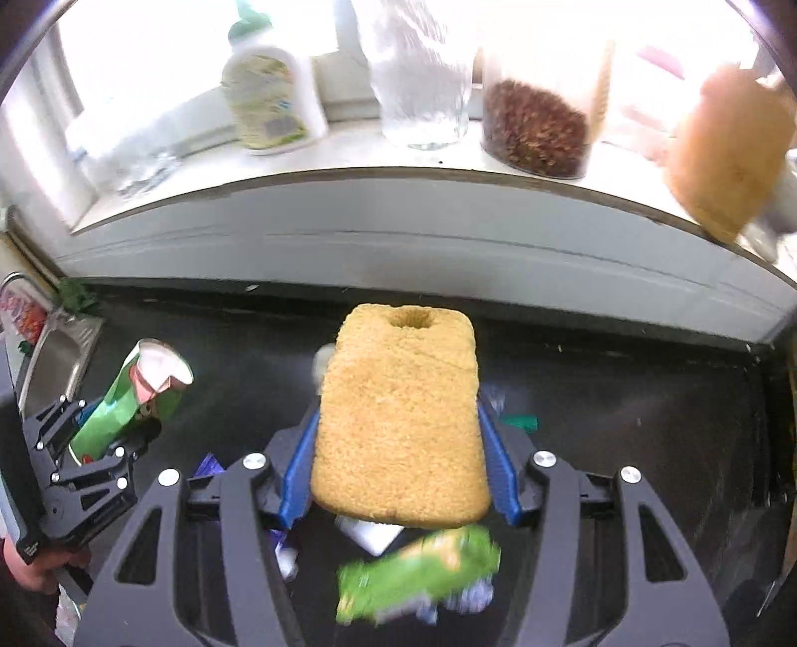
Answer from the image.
> Counting sideways only, which of the plastic bottle seen at (269,100) or the yellow sponge sits farther from the right side of the frame?
The plastic bottle
> If this image loads line by line from the bottom up, which of the plastic bottle seen at (269,100) or the yellow sponge appears on screen first?
The yellow sponge
> If the yellow sponge and the plastic bottle seen at (269,100) traded places, would the yellow sponge end up to the left or right of the plastic bottle seen at (269,100)?
Left
> If a horizontal line swept up the image from its bottom edge, which would it touch first, the yellow sponge or the plastic bottle seen at (269,100)?
The yellow sponge
